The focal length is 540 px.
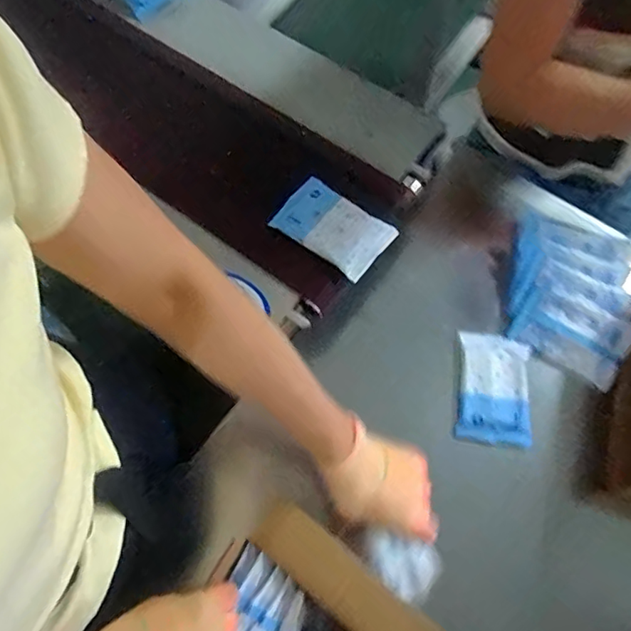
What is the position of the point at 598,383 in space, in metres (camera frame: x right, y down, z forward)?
(0.344, 0.083, 0.654)

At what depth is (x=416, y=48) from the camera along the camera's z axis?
4.027 feet

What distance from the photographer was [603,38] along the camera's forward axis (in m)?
0.632

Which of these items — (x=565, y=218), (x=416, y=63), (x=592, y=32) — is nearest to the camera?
(x=592, y=32)

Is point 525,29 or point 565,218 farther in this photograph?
point 565,218

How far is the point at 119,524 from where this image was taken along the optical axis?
1.334ft

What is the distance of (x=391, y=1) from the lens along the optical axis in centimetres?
114.3

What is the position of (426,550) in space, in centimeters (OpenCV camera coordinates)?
(10.4, 22.1, 50.7)

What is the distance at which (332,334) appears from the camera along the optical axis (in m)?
0.615

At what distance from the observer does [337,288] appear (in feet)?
2.029

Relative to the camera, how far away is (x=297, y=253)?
64.0 cm

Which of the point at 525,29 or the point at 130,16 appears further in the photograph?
the point at 130,16

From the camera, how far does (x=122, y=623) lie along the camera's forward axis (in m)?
0.381

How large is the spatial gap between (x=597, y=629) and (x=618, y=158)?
628 mm

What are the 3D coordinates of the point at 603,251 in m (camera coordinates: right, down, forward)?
(0.371, -0.083, 0.693)

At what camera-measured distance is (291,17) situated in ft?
4.374

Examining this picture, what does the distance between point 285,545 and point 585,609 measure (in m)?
0.448

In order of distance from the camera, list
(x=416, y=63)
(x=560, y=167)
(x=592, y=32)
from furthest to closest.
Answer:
(x=416, y=63) → (x=560, y=167) → (x=592, y=32)

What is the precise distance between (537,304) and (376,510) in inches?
13.75

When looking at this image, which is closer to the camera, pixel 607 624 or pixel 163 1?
pixel 607 624

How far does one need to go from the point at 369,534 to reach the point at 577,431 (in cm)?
31.0

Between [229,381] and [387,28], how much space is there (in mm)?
1050

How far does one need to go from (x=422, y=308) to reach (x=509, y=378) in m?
0.150
